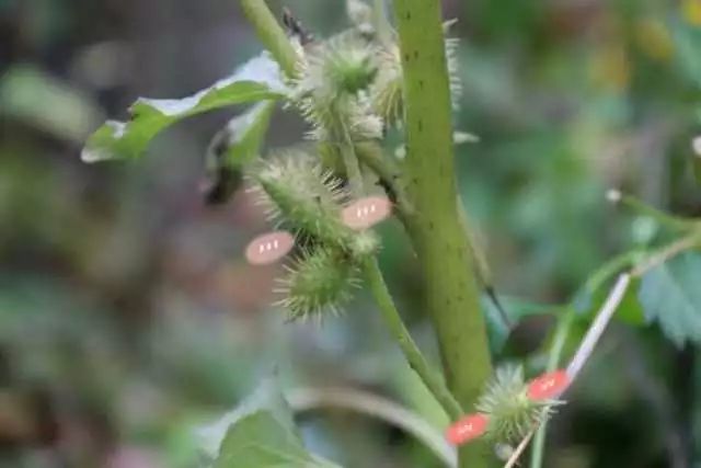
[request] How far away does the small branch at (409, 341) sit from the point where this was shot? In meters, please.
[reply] 0.375
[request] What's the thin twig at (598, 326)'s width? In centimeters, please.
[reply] 0.3
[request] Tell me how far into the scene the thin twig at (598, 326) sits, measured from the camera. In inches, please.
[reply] 15.7
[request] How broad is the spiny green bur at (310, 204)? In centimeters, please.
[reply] 1.2
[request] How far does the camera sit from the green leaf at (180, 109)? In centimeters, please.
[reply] 38.7
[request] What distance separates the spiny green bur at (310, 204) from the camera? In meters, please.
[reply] 0.370
